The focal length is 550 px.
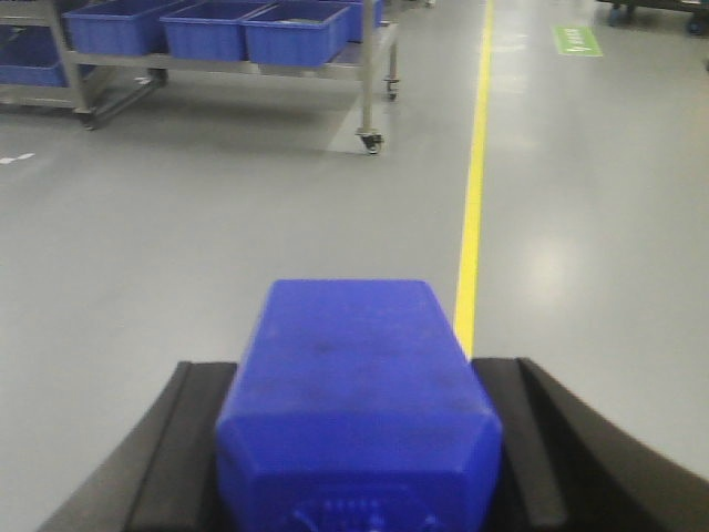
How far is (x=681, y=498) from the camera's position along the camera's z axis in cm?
6.7

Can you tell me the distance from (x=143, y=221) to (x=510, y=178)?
145.1 cm

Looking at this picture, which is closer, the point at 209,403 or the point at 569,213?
the point at 209,403

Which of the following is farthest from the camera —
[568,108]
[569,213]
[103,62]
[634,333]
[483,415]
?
[568,108]

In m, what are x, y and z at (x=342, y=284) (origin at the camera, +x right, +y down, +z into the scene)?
(-0.002, 0.009, 0.130)

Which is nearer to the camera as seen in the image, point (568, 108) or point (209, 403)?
point (209, 403)

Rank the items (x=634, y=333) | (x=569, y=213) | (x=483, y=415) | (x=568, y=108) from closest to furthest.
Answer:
(x=483, y=415)
(x=634, y=333)
(x=569, y=213)
(x=568, y=108)

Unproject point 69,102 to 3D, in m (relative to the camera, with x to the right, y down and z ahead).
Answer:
(-1.386, -0.712, 2.714)

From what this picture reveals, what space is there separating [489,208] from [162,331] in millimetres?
1229

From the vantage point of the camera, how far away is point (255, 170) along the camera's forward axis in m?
2.380

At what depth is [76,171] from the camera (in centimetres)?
241.9

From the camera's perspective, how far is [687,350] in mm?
1473

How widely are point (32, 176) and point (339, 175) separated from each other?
1.320 m

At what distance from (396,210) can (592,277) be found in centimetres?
72.4

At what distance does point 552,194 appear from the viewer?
2.140 m

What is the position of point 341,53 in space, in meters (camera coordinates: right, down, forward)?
(-0.046, -0.865, 2.452)

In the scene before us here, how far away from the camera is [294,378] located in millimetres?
92

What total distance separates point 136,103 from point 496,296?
7.624 feet

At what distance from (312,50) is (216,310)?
1.154 metres

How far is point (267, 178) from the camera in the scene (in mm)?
2313

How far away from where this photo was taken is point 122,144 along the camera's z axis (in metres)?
2.626

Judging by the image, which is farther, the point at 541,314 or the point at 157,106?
the point at 157,106

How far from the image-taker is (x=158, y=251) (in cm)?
192.3
